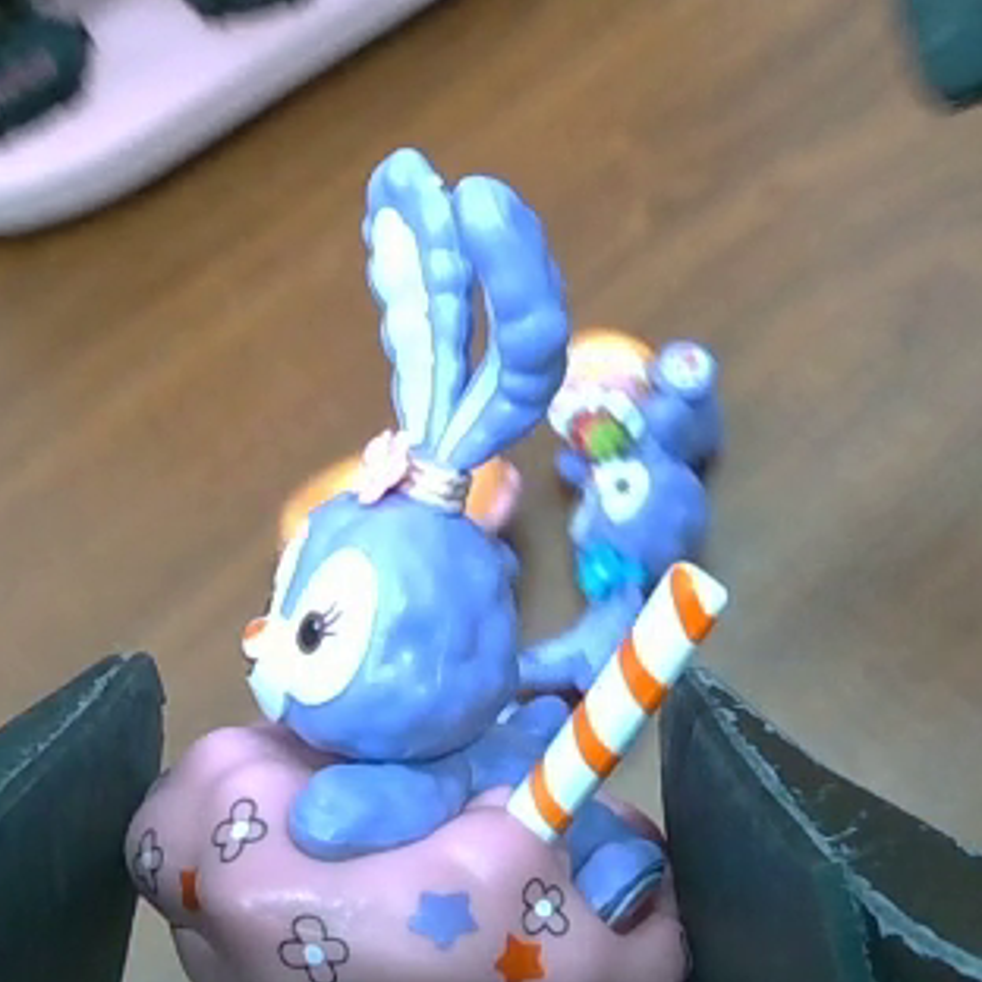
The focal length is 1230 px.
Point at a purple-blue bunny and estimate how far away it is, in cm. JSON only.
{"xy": [385, 646], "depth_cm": 11.1}
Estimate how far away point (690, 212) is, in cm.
36.5
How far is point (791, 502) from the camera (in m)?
0.316
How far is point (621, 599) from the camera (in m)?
0.284
